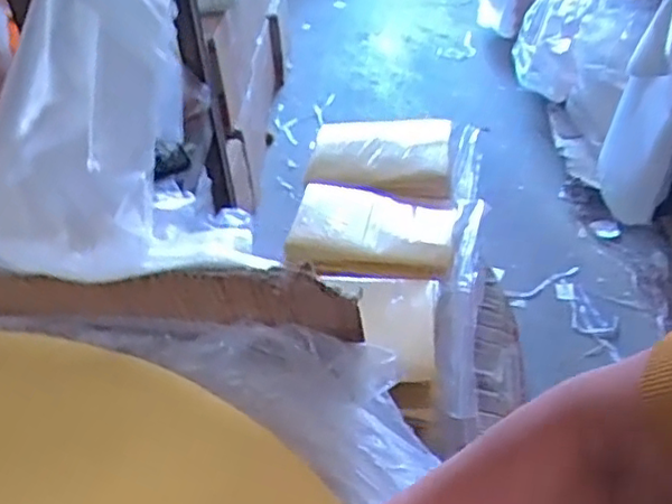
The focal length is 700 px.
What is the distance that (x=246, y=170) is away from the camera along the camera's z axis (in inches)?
57.88

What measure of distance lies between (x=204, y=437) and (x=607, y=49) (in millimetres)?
1377

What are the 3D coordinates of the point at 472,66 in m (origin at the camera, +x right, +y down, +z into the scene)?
(0.387, -0.527, 2.002)

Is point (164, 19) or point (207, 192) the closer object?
point (164, 19)

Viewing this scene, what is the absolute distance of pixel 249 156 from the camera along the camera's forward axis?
4.928ft

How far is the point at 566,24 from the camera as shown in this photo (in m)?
1.829

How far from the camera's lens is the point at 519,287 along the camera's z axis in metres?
1.346

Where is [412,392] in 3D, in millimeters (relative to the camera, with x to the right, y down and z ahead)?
(78, 144, 720)

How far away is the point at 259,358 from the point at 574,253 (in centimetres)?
100.9

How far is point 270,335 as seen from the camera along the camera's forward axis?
0.575 metres

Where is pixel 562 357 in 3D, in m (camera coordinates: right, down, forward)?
(0.385, 0.180, 1.197)

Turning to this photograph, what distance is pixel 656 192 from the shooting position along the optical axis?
4.367ft

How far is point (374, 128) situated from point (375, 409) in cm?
60.3

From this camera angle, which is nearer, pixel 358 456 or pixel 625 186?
pixel 358 456

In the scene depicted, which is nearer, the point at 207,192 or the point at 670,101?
the point at 207,192

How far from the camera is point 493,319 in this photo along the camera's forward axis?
1.096 meters

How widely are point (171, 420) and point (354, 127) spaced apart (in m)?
0.640

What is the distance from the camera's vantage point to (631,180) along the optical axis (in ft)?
4.400

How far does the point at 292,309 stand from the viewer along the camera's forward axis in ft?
1.817

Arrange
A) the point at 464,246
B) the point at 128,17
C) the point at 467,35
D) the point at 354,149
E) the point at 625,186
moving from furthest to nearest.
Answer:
the point at 467,35, the point at 625,186, the point at 354,149, the point at 464,246, the point at 128,17

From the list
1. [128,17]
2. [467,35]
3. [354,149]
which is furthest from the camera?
[467,35]

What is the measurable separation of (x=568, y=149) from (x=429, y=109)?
59.5cm

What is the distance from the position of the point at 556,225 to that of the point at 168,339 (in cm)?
109.7
